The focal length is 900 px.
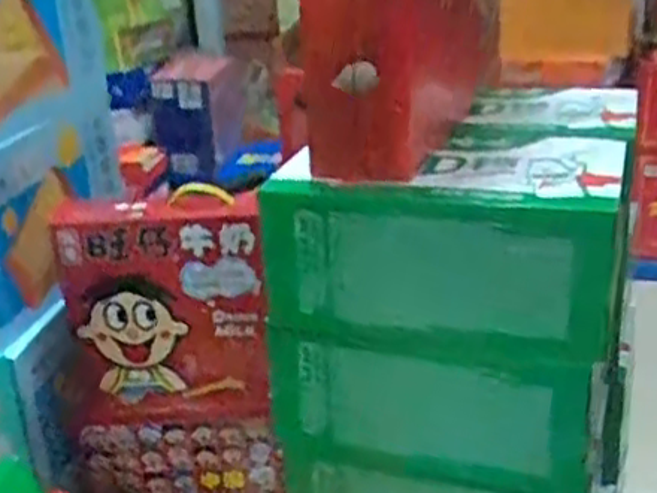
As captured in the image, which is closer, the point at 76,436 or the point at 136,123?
the point at 76,436

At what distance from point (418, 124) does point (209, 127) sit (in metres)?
1.402

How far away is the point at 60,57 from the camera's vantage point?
1194 millimetres

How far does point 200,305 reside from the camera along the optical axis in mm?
1208

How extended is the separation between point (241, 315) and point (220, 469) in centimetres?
23.8

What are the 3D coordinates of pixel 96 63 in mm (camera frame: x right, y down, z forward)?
(-340, -267, 1316)

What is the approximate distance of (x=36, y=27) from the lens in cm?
114.9

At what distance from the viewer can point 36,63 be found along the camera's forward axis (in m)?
1.151

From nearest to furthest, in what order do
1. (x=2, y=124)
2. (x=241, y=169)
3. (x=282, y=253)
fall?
1. (x=282, y=253)
2. (x=2, y=124)
3. (x=241, y=169)

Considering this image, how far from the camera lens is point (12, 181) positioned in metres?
1.090

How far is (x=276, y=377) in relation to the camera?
0.984 meters

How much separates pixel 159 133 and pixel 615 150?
5.045 feet

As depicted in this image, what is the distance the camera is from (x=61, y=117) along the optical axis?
4.016 feet

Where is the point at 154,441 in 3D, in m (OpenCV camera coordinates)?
(-0.245, 0.274, 1.268)

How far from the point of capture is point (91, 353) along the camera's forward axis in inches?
49.17

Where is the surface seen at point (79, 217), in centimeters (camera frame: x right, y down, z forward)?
(-31.8, -3.7, 114.9)

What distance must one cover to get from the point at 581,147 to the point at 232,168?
68.62 inches

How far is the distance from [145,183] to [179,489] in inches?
47.61

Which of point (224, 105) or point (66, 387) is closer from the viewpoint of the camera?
point (66, 387)

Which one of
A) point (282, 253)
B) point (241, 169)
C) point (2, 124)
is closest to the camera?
point (282, 253)

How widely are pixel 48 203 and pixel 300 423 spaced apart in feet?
1.481

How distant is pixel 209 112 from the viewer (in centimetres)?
234.7

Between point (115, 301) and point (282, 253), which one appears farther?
point (115, 301)
